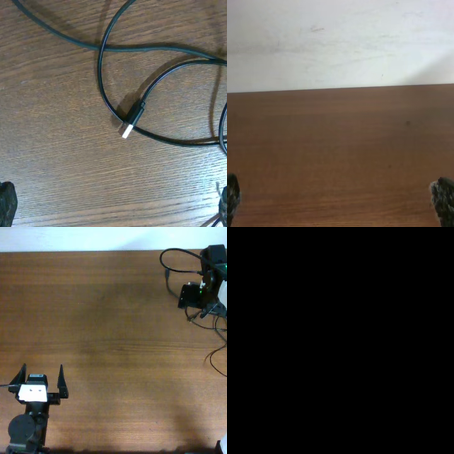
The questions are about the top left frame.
Question: What is the Euclidean distance from the gripper fingertips to the small silver-tipped plug at <132, 123> (mm)? Digits only.
Answer: 97

